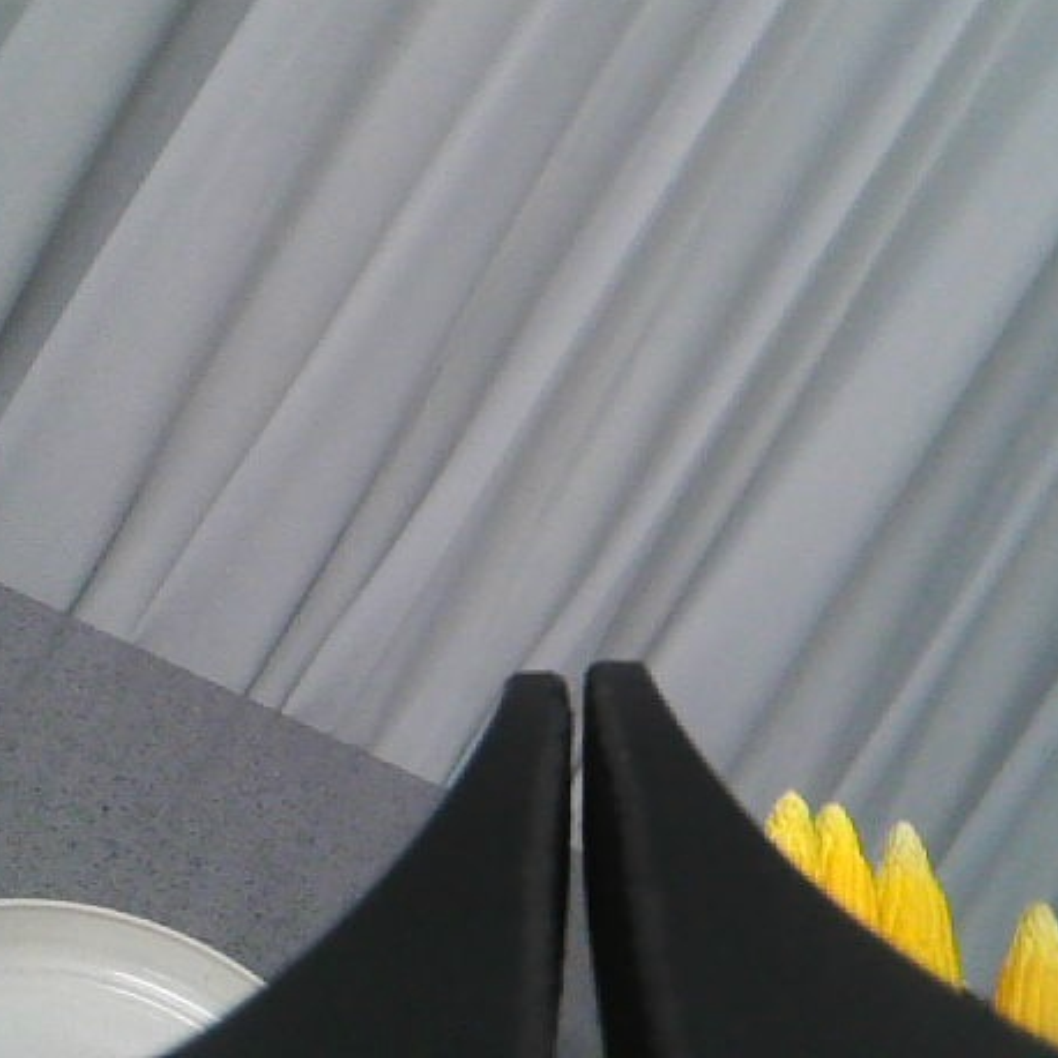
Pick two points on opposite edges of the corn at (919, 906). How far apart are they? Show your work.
Physical size ~ 3.5 cm
Endpoints: (880, 915), (945, 901)
Size in pixels = sqrt((945 - 880)**2 + (915 - 901)**2) = 66 px
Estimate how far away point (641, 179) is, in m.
0.793
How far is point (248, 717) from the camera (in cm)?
77.9
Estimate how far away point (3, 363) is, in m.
0.757
